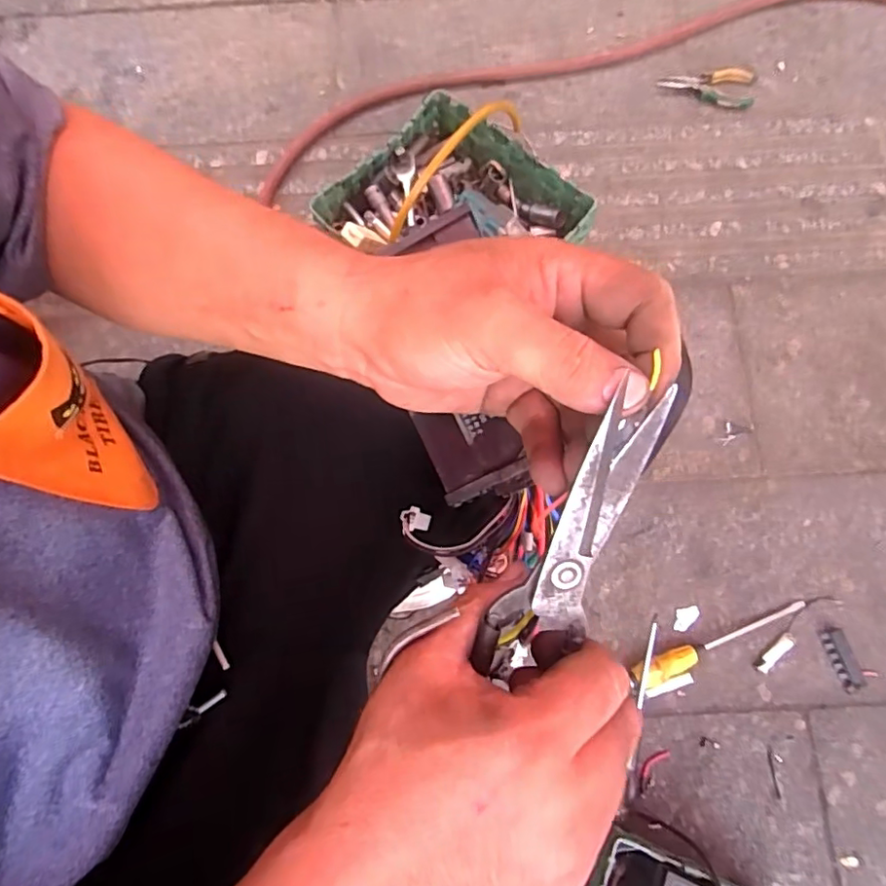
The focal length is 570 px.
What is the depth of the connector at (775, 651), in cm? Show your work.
Opposite edges: (757, 671), (792, 636)
Actual span across the view: about 6.4 cm
Apparent span = sqrt((792 - 757)^2 + (671 - 636)^2) = 49 px
Depth = focal length * actual span / apparent span = 570 * 6.4 / 49 = 74.4 cm
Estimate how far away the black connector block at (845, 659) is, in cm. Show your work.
Opposite edges: (825, 626), (857, 691)
Actual span across the view: about 9.4 cm
Apparent span = sqrt((857 - 825)^2 + (691 - 626)^2) = 72 px
Depth = focal length * actual span / apparent span = 570 * 9.4 / 72 = 74.4 cm
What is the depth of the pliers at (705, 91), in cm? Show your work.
Opposite edges: (655, 84), (753, 84)
Actual span across the view: about 16.5 cm
Apparent span = 753 - 655 = 98 px
Depth = focal length * actual span / apparent span = 570 * 16.5 / 98 = 96.0 cm
